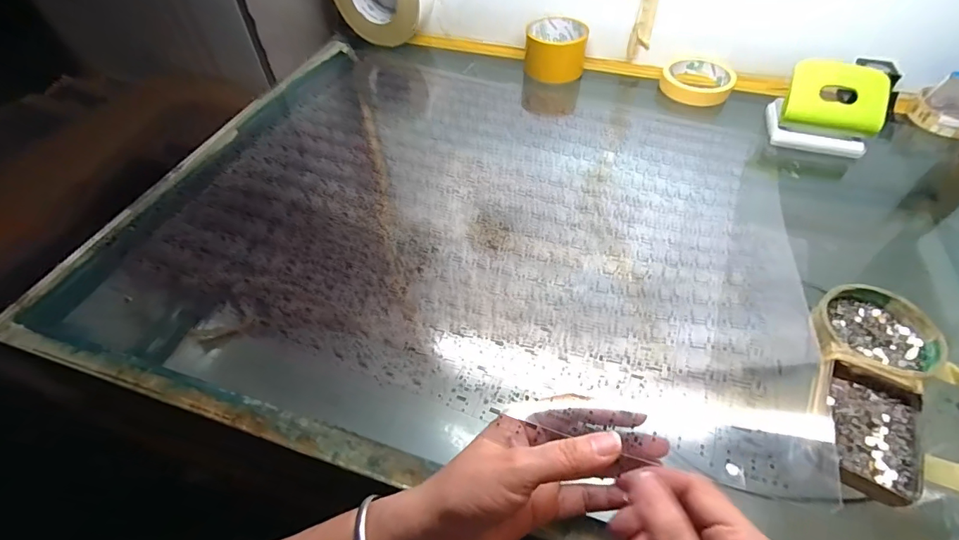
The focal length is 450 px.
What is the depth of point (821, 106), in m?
0.480
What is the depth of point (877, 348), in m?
0.343
